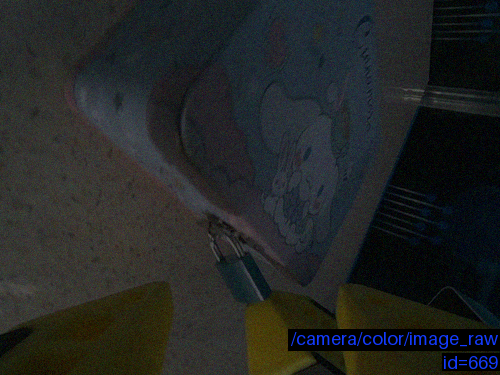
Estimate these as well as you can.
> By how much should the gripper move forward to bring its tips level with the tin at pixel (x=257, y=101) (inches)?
1.5 in.
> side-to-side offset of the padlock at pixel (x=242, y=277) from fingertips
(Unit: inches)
0.2 in to the left.
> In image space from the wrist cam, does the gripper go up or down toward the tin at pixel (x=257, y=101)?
Up.
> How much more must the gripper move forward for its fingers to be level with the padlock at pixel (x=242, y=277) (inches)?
1.8 in.
